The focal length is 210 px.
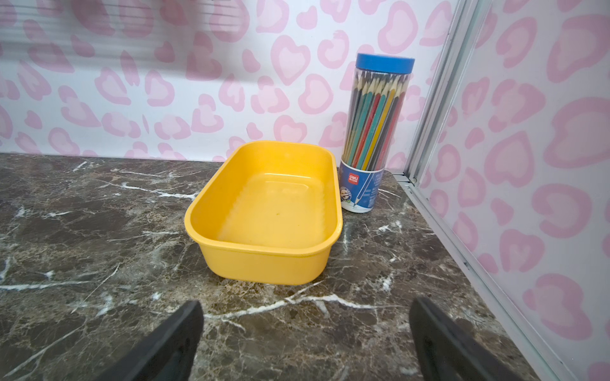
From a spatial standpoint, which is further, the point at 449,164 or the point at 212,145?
the point at 212,145

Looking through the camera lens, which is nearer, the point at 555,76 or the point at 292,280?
the point at 292,280

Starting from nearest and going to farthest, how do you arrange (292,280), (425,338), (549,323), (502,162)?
1. (425,338)
2. (292,280)
3. (549,323)
4. (502,162)

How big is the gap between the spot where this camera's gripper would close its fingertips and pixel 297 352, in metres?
0.120

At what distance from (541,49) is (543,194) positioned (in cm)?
17.4

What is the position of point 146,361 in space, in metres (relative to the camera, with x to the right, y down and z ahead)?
(-0.046, 0.047, 0.063)

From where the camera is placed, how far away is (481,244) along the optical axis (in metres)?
0.348

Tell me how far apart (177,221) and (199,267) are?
9.4cm

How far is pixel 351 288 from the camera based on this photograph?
0.238m

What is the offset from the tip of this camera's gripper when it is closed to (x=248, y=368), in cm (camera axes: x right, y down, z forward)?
(-4.5, 8.4, 7.8)

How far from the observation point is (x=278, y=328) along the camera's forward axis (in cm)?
19.9

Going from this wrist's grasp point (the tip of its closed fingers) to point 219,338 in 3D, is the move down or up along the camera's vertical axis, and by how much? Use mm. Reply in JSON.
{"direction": "down", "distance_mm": 72}

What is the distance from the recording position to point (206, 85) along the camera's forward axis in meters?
0.421

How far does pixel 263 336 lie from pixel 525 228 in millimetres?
354

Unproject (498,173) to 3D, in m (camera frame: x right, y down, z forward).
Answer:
(0.297, -0.025, 0.323)

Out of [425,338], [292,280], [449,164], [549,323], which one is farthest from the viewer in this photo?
[449,164]

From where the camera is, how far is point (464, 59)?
15.00 inches

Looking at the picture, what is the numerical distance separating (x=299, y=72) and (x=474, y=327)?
0.435 m

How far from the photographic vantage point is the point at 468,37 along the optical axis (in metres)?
0.369

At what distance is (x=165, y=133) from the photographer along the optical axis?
46.5 cm

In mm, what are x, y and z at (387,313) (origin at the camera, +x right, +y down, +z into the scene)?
(86, 116, 218)

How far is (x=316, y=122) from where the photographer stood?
0.465 meters

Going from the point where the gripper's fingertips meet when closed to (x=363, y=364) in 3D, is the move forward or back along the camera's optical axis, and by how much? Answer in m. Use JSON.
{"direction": "forward", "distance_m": 0.086}

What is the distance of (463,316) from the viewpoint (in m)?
0.220

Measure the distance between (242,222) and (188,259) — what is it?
3.24 inches

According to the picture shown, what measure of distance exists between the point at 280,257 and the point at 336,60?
0.365 meters

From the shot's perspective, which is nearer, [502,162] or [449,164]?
[502,162]
